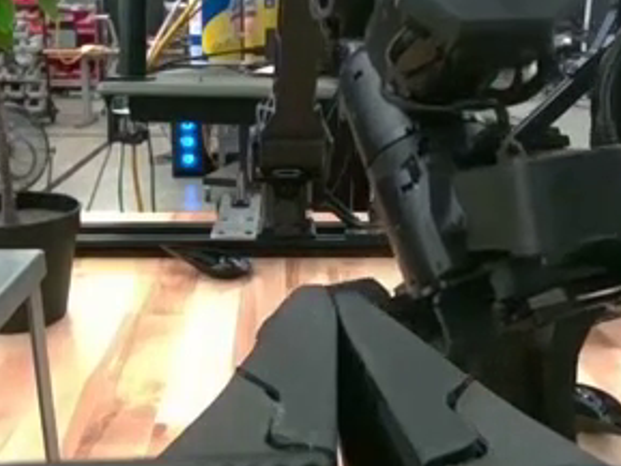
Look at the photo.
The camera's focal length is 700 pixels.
1. I'm trying to figure out how much farther back pixel (181, 316) is than pixel (390, 153). Any idea in centimeters? No need to be exact. Number only.
35
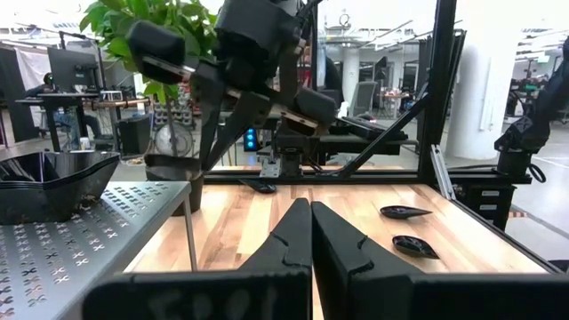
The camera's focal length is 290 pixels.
2. I'm trying to figure out how much farther back pixel (462, 84) is than pixel (540, 223). Any idea in centimeters? No need to be exact. Number only.
134
